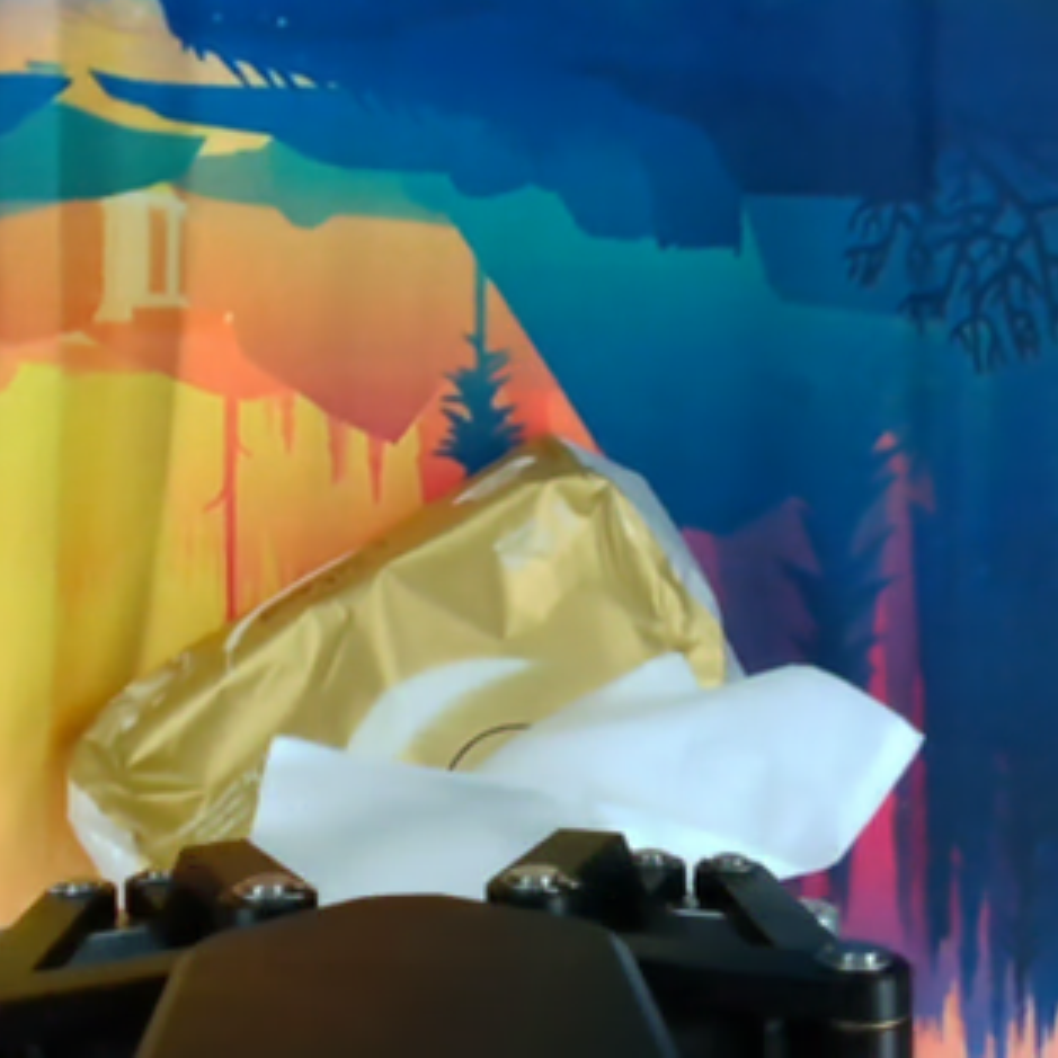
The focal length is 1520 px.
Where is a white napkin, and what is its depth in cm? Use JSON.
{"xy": [748, 768], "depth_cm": 26.7}
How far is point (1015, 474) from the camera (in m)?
0.358
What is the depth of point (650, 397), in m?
0.353
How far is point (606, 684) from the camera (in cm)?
30.6
